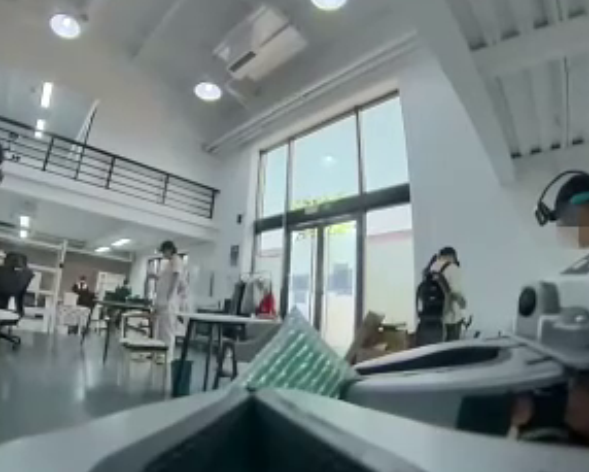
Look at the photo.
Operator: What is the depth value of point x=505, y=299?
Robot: 3042 millimetres
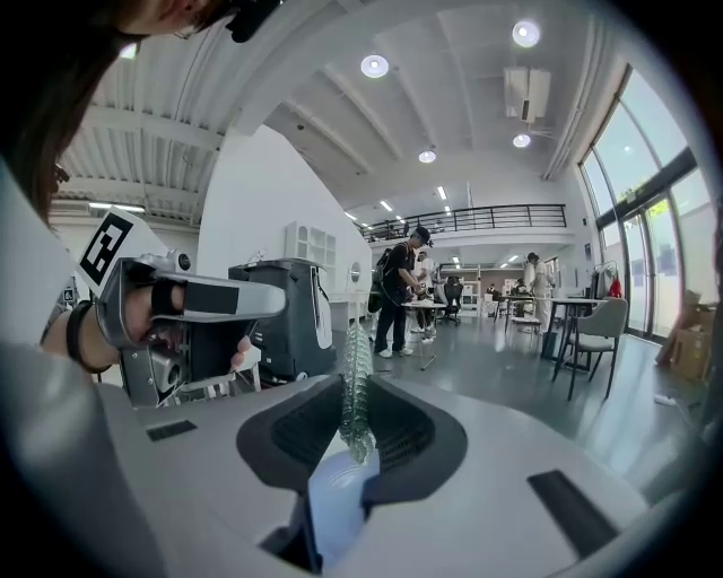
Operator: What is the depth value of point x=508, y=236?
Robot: 3977 millimetres
